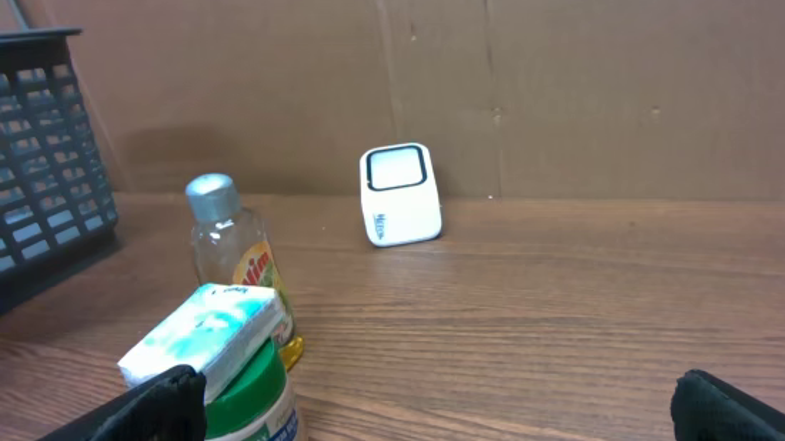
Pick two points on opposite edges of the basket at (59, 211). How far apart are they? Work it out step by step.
True size ≈ 26.3 cm
Edges: (58, 29), (58, 256)
Apparent size = 256 - 29 = 227 px
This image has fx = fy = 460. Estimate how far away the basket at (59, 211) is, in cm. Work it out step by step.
Depth = focal length · true size / apparent size = 460 · 26.3 / 227 = 53.3 cm
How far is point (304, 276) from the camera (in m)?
0.513
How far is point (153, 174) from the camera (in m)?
0.875
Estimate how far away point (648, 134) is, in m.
0.553
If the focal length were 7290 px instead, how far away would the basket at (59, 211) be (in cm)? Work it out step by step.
Depth = focal length · true size / apparent size = 7290 · 26.3 / 227 = 844.6 cm
